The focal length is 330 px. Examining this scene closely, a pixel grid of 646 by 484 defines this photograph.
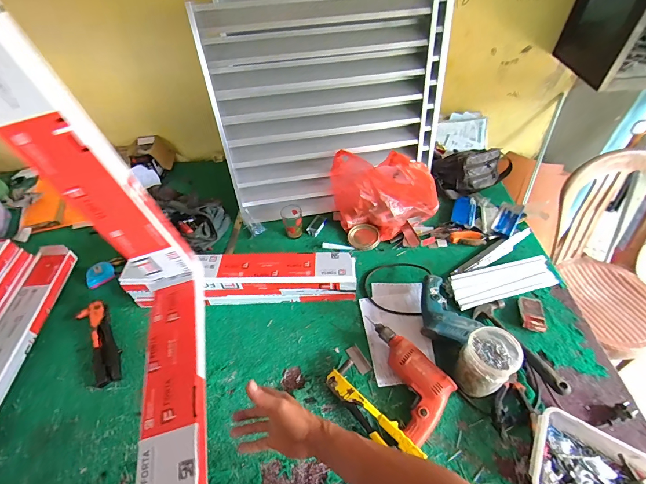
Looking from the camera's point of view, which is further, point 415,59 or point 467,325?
point 415,59

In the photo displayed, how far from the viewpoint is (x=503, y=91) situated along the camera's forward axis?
1269mm

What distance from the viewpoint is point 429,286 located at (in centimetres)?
87.6

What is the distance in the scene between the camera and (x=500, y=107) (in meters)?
1.321

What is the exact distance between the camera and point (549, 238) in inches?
46.37

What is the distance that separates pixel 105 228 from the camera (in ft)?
1.627

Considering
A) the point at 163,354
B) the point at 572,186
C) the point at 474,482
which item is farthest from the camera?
the point at 572,186

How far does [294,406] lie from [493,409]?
48.9 cm

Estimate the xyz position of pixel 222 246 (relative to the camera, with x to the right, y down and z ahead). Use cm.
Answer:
(-33.0, 1.7, 107.4)

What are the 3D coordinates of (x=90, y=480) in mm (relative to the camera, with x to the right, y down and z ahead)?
(-465, 478, 650)

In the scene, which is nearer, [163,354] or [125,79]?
[163,354]

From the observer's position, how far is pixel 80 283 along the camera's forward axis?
974 mm

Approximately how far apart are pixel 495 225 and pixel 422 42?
0.607 m

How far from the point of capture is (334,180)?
105.5 cm

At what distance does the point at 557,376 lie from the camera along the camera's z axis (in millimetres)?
724

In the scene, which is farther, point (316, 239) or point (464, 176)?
point (464, 176)

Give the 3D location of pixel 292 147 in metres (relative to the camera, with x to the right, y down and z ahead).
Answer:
(-0.101, -0.310, 1.082)

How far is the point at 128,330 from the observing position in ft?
2.845

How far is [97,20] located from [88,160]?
962 millimetres

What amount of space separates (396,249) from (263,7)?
755 mm

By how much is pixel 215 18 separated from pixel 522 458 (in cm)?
120.4

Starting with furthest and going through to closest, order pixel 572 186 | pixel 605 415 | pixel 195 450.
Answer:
pixel 572 186
pixel 605 415
pixel 195 450

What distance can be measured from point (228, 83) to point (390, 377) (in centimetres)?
86.8
